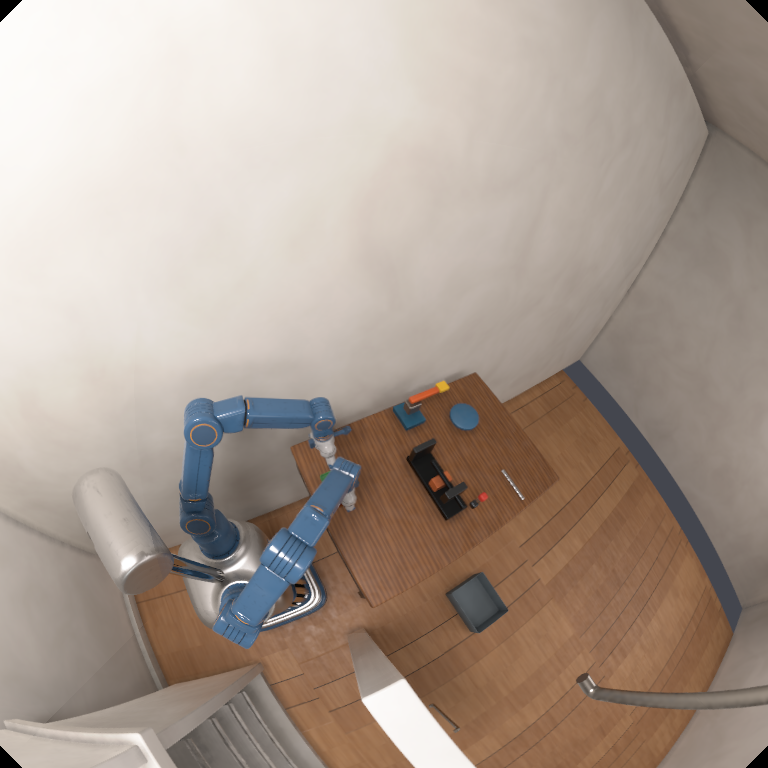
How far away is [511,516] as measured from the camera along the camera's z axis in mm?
1149

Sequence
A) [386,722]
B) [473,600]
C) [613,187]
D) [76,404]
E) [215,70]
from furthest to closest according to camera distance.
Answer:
[473,600] > [613,187] > [76,404] > [386,722] > [215,70]

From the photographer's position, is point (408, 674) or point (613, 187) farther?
point (408, 674)

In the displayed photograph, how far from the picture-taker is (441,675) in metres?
1.29

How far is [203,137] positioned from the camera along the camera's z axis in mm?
374

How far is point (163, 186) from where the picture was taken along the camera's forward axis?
15.73 inches

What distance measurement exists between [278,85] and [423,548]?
135.4 centimetres

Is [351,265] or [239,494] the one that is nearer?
[351,265]

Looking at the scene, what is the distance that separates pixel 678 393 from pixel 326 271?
3322 mm

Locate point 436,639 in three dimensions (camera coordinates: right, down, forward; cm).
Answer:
(31.1, 151.4, 144.0)

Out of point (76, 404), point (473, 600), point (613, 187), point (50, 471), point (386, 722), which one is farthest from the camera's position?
point (473, 600)

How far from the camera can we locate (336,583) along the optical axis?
1.60m

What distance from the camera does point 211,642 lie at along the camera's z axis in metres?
1.22

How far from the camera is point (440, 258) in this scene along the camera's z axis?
93.0cm

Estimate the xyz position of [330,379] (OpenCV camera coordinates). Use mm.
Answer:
(-191, -16, 1121)

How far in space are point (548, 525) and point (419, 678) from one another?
1388mm

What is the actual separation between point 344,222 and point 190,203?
13.94 inches

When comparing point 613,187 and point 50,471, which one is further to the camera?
point 613,187

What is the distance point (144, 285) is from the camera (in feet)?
1.70

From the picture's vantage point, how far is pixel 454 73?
45.7 centimetres

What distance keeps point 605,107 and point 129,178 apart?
1.45 metres

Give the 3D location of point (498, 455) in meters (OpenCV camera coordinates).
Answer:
(0.507, 0.317, 1.322)

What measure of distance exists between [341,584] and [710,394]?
3.44 metres
